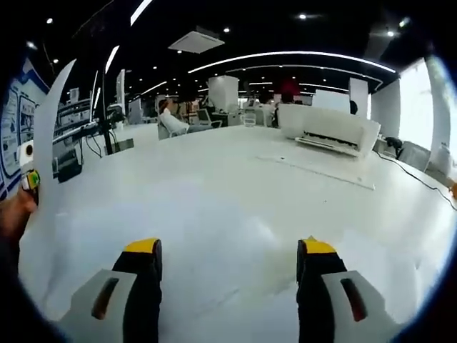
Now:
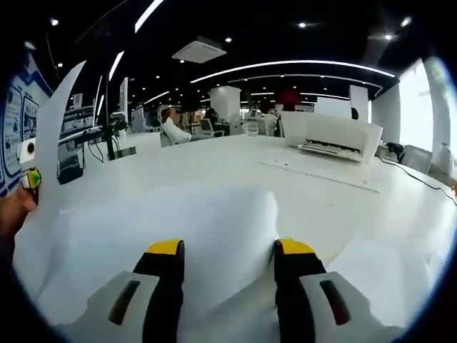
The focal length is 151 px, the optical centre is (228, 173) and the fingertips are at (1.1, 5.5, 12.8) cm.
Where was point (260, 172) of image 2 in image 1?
[255, 167]
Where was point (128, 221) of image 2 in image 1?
[124, 222]
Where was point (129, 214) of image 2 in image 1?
[125, 214]
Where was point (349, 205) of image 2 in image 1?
[341, 204]
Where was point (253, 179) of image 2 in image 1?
[248, 175]
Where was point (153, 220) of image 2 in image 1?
[147, 220]
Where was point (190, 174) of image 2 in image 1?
[184, 171]
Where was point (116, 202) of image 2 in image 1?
[113, 202]
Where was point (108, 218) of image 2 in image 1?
[105, 218]
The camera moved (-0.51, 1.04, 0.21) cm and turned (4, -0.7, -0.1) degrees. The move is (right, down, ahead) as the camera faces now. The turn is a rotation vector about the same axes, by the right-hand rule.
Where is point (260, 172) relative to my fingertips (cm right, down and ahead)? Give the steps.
In image 1: (255, 167)
Lens distortion: small
Without the rotation = (255, 167) rotated by (-4, 0.7, 0.1) degrees = (257, 178)
Shift in y = 178 - 172 = 6 px, too small to triangulate
Depth ≈ 29.7 cm
Right of the camera = (x - centre x) × depth / focal length = (260 - 228) × 29.7 / 151 = 6.3 cm
Down from the camera = (y - centre y) × depth / focal length = (172 - 173) × 29.7 / 151 = -0.2 cm
From the fingertips = (right, down, depth) - fingertips = (6.3, -0.2, 29.7) - (1.1, 5.5, 12.8) = (5.2, -5.7, 16.9) cm
Would closing now pinch that exact spot? no
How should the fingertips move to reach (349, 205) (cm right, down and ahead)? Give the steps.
In image 1: (341, 204)
Lens distortion: too large to triangulate
Depth ≈ 16.2 cm
Right of the camera ≈ 17.4 cm
Down from the camera ≈ 4.6 cm
From the fingertips = (right, down, depth) - fingertips = (17.4, 4.6, 16.2) - (1.1, 5.5, 12.8) = (16.3, -0.9, 3.4) cm
Would closing now pinch that exact spot? no
